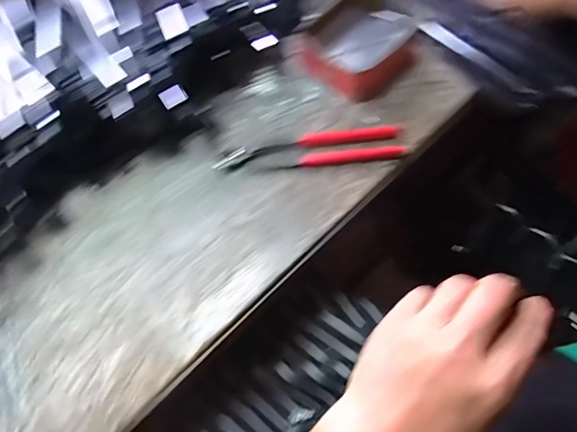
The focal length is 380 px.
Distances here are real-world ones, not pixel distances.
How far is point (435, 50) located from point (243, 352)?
438mm

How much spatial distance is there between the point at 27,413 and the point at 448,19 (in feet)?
2.031

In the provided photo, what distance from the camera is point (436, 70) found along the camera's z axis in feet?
1.504

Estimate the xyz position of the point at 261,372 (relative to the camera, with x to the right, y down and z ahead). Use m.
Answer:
(-0.032, 0.191, 0.464)

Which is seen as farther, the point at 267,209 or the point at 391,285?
the point at 391,285

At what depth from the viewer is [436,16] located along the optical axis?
0.484m

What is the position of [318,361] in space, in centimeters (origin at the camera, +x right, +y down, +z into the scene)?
(3.7, 17.6, 45.9)

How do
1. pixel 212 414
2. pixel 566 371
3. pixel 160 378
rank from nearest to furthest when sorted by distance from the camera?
pixel 566 371, pixel 160 378, pixel 212 414

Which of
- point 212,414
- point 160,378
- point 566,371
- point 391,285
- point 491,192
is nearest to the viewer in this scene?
point 566,371

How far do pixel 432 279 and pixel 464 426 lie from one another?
3.076 ft

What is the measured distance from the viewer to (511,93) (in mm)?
417

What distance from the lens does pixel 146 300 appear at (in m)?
0.366

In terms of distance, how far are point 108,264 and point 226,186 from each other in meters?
0.139

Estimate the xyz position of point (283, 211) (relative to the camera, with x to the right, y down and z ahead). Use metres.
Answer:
(-0.005, -0.005, 0.392)

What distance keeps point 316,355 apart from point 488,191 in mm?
707

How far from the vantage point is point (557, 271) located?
916 mm

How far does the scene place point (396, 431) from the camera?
196 mm

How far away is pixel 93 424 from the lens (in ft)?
1.075

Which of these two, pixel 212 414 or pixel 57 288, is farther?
pixel 212 414

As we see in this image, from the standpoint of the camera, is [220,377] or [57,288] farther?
[220,377]

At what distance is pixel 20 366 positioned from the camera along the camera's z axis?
352mm

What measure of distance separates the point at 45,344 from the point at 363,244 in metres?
0.902

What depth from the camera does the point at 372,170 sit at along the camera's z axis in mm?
401
